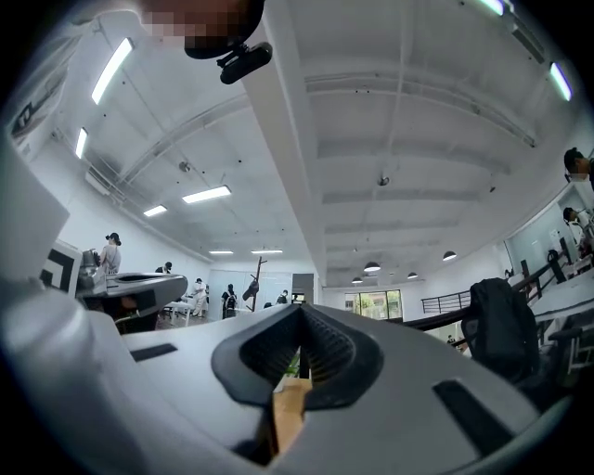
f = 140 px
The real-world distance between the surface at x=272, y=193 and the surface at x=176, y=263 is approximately 534 cm.
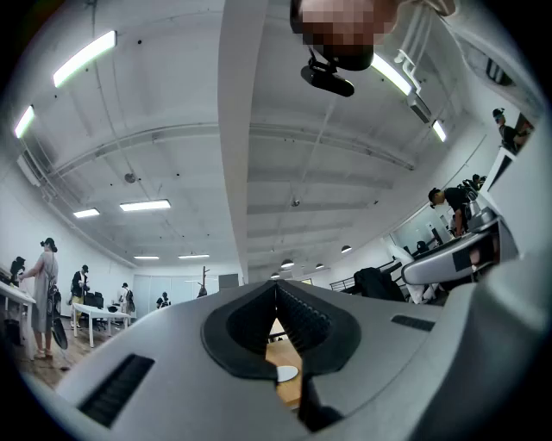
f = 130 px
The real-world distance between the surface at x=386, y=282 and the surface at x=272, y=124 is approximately 280 cm.
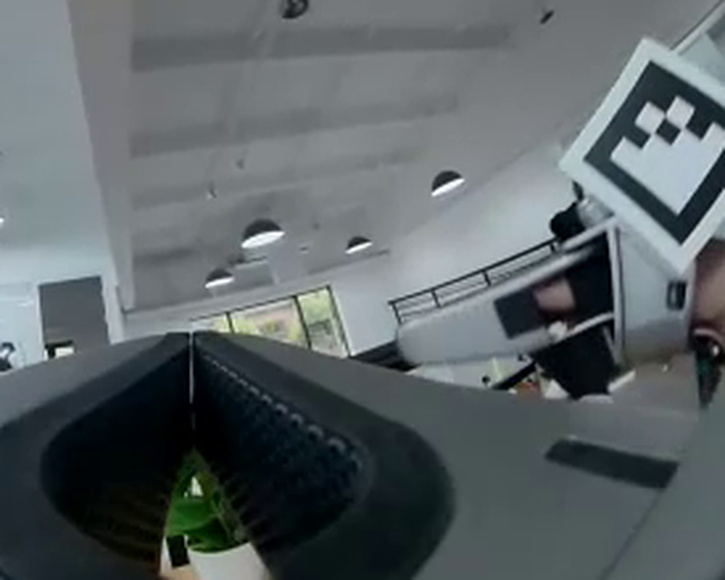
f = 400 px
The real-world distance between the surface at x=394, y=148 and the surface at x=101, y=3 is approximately 645 cm.
